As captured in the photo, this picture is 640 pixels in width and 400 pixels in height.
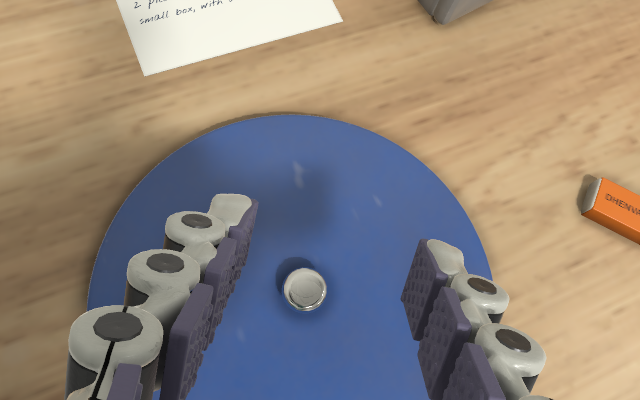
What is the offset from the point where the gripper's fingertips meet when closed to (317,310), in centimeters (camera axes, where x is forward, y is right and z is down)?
(10.4, -0.4, 3.1)

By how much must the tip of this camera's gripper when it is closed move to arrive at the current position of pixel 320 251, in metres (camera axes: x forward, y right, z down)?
(0.114, -0.003, 0.004)

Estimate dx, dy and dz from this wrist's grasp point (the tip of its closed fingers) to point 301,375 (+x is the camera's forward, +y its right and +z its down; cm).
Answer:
(9.3, -1.1, 5.8)

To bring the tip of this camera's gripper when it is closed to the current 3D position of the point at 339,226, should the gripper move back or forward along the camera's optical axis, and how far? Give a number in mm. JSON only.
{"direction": "forward", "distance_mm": 120}

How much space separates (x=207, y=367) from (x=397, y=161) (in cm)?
14.3

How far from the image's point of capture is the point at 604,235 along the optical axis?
306 mm

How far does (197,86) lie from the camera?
30.5 cm

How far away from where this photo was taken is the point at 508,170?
1.025 ft

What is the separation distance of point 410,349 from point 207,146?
0.144m

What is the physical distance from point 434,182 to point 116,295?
0.559 ft

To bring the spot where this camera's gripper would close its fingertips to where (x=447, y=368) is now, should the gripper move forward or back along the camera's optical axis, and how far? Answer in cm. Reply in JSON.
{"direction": "back", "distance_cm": 2.6}

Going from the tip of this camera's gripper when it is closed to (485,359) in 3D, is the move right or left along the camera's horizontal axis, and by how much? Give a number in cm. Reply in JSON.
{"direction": "right", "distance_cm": 3.1}

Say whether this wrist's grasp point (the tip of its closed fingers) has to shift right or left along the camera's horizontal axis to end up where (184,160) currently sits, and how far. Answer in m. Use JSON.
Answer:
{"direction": "left", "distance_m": 0.073}

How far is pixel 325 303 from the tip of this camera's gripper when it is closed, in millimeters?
109

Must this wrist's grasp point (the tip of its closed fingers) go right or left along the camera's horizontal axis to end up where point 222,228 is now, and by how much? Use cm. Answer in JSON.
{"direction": "left", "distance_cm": 2.8}

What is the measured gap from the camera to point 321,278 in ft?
0.794

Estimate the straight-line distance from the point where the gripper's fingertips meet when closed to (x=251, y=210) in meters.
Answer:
0.030

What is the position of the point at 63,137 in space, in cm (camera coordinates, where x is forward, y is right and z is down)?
(28.4, -13.9, -3.4)

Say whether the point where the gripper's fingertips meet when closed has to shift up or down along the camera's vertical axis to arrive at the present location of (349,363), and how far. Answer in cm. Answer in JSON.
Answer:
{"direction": "down", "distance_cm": 5.4}

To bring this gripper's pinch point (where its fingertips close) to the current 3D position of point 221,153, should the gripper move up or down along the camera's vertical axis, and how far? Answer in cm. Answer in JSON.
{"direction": "up", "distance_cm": 4.6}
